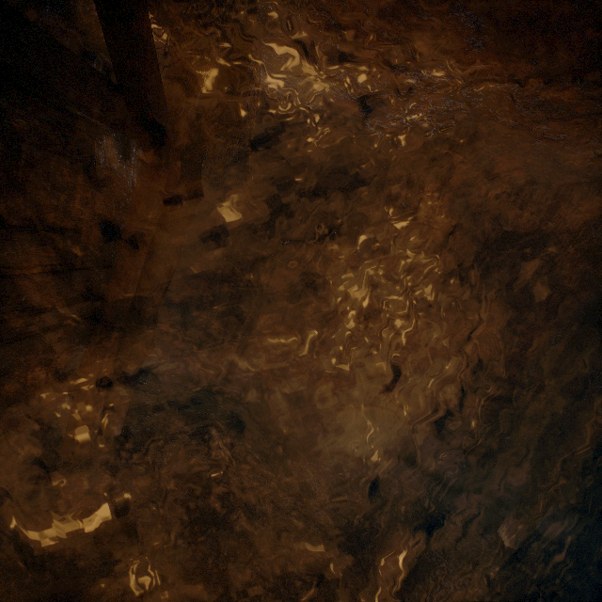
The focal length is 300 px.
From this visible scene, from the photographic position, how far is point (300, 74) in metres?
3.43

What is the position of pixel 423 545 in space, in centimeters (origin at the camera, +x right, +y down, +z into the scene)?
(159, 316, 389)

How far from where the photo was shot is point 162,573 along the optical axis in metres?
2.36

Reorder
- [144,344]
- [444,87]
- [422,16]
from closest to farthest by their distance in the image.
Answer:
1. [422,16]
2. [444,87]
3. [144,344]

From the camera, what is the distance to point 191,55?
2.07 meters

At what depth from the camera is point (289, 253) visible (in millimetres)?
4527

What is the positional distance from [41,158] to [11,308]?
997 millimetres

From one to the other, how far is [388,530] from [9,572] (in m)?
3.75

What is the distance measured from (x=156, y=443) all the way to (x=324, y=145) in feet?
14.6

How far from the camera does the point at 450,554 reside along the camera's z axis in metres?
3.88

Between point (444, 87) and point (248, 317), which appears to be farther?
point (248, 317)

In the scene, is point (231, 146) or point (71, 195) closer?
point (71, 195)

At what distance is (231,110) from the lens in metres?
2.79

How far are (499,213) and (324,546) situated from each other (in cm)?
438

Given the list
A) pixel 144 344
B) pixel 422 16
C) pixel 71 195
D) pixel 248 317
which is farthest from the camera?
pixel 248 317

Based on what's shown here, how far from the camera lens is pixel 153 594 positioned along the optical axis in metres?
2.22

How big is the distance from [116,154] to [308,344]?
315cm

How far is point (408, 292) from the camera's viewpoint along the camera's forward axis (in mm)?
4219

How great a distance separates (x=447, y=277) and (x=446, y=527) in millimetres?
3566

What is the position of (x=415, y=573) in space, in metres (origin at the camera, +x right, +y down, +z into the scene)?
(1.32, 3.15, 3.48)

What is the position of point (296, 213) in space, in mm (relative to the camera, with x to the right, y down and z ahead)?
(-62, -1294, 4430)

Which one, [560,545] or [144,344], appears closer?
[144,344]

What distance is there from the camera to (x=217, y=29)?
2135mm
